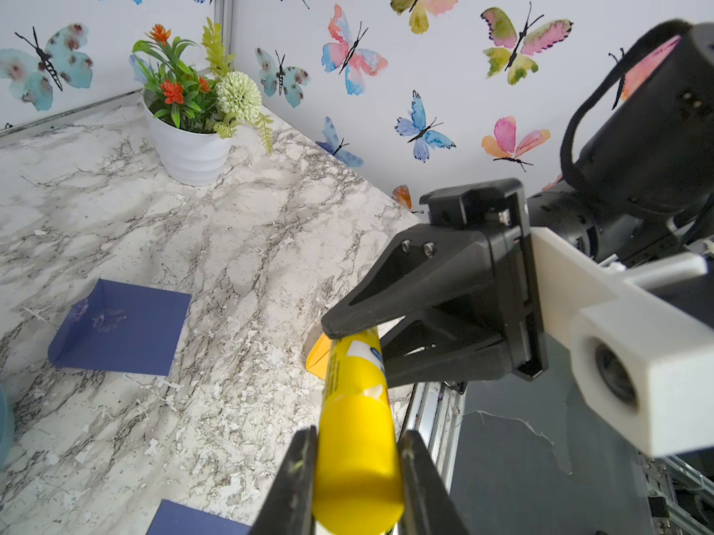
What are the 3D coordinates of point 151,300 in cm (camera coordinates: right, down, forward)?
(-27.7, 4.3, 39.8)

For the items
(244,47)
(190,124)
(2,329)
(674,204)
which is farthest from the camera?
(244,47)

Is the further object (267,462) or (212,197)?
(212,197)

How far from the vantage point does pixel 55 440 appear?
293mm

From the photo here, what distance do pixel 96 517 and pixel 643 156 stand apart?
0.486 meters

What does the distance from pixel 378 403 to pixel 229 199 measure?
522mm

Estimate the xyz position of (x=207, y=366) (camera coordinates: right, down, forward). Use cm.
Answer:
(-19.6, 12.1, 38.5)

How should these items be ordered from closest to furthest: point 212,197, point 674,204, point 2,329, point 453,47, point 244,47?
1. point 674,204
2. point 2,329
3. point 212,197
4. point 453,47
5. point 244,47

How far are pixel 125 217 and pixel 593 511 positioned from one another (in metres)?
0.879

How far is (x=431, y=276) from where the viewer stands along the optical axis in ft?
0.434

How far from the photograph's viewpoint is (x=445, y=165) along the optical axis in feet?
2.367

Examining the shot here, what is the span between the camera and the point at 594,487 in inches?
21.14

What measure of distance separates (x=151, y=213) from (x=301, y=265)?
0.806 feet

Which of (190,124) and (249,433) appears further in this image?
(190,124)

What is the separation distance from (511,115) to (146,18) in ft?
2.354

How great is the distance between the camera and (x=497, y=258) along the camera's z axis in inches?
5.06

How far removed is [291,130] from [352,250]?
341 millimetres

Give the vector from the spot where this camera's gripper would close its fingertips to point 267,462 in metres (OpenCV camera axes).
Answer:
(-0.107, 0.171, 0.264)

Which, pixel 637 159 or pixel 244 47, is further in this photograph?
pixel 244 47

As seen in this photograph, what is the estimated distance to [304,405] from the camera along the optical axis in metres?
0.410

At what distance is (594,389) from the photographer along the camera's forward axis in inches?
3.76

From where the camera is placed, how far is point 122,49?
21.54 inches

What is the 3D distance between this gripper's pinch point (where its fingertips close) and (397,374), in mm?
52

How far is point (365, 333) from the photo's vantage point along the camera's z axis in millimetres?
145

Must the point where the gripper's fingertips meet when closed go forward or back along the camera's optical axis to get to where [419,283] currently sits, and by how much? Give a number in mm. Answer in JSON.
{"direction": "forward", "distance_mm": 39}

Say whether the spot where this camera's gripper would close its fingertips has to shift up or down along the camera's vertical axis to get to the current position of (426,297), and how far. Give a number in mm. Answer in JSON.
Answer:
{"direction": "up", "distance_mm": 39}

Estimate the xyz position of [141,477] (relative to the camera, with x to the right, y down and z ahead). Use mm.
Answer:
(-226, 207, 305)
